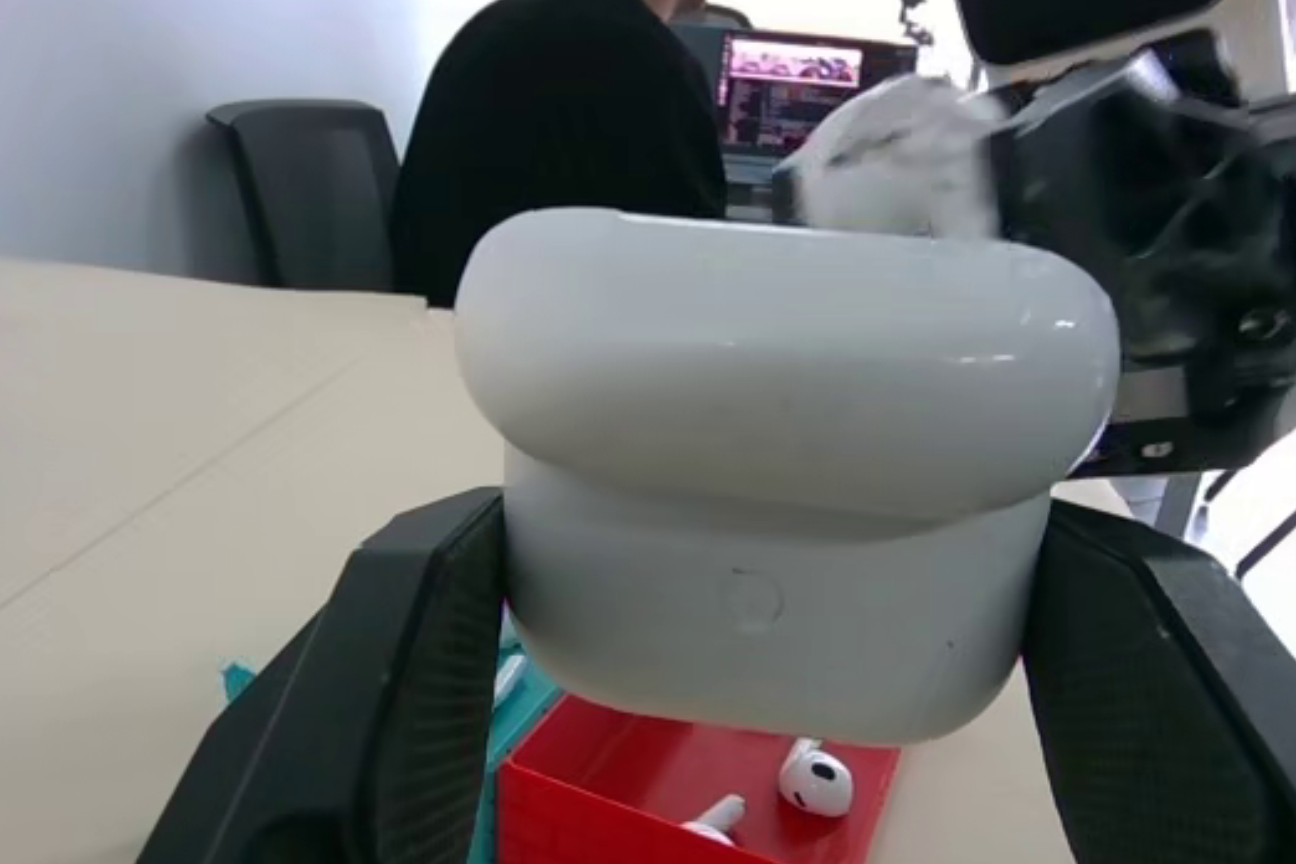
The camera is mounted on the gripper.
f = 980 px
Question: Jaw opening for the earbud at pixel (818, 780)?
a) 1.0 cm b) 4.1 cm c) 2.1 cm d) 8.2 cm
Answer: c

